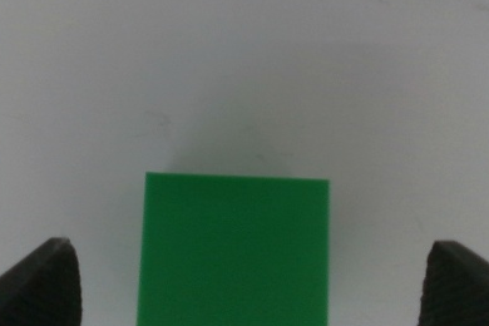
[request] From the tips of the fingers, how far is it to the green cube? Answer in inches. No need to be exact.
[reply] 1 in
